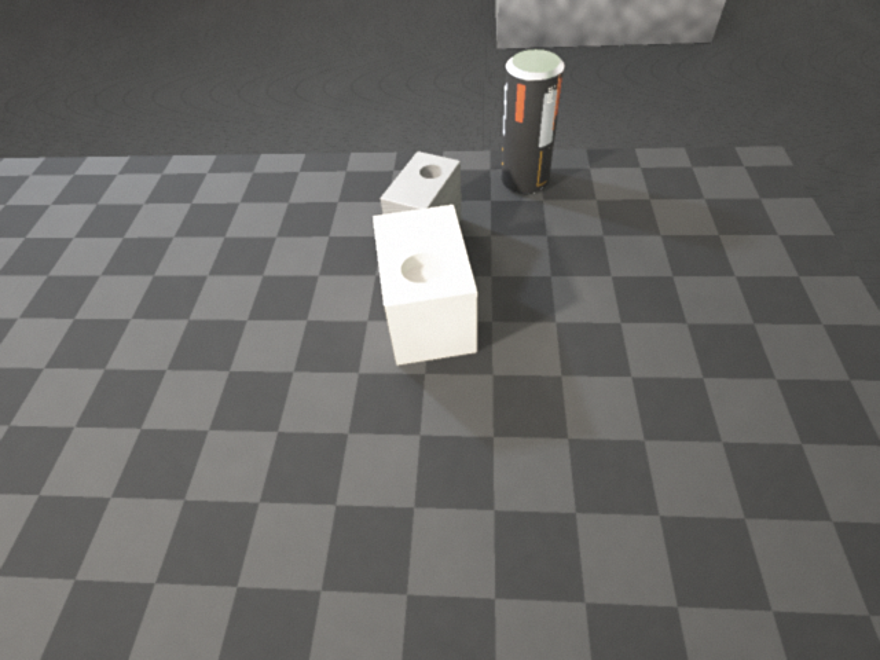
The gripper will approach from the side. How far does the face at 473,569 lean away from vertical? about 90 degrees
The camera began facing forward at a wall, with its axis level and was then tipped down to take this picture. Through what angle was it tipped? about 52 degrees
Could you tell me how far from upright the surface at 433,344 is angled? about 0 degrees
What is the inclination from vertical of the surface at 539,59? about 90 degrees
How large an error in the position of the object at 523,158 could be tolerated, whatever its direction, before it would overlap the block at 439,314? about 128 millimetres
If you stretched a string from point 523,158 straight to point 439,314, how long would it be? about 229 millimetres
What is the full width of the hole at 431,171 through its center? about 23 millimetres
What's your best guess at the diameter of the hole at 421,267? about 35 millimetres
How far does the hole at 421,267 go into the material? about 14 millimetres
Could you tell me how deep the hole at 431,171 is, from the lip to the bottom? about 10 millimetres
